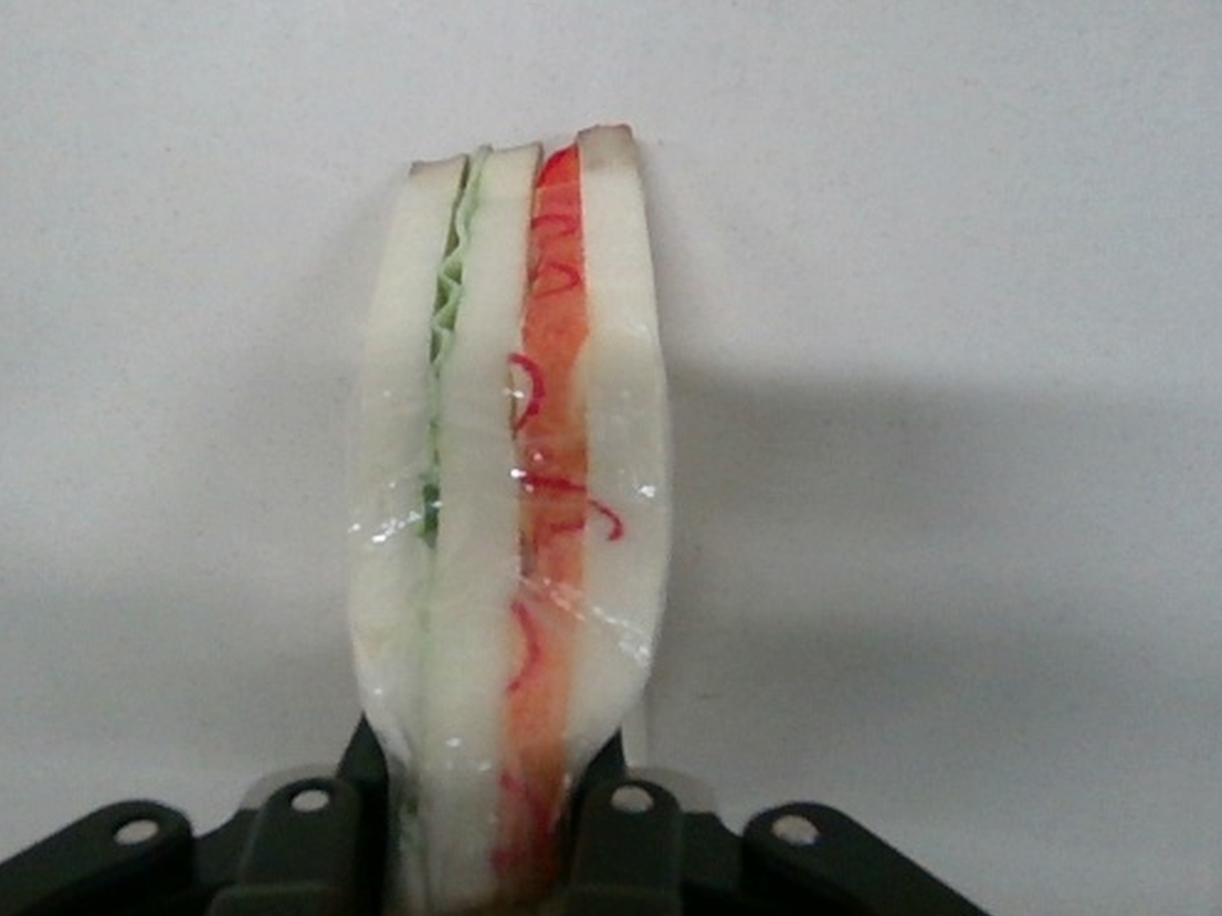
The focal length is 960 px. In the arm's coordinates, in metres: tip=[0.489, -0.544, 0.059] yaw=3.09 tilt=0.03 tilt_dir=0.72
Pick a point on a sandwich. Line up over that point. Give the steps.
Sandwich: at (509, 554)
Spot straight below the gripper: (500, 724)
Gap right in the image: about 0.004 m
Gap up in the image: about 0.039 m
Image right, in the arm's axes = (cos(yaw), sin(yaw)) = (cos(3.09), sin(3.09)) = (-0.999, 0.052)
Image up, in the arm's axes = (-sin(yaw), cos(yaw)) = (-0.052, -0.999)
Move = gap right * image right + gap up * image up = 0.004 * (-0.999, 0.052) + 0.039 * (-0.052, -0.999) = (-0.006, -0.039) m
Target = tip + move = (0.489, -0.544) + (-0.006, -0.039) = (0.483, -0.583) m
Distance to move = sqrt((-0.006)^2 + (-0.039)^2) = 0.039 m
Lined up to begin with (within 0.02 m)? 0.039 >= 0.02, so no
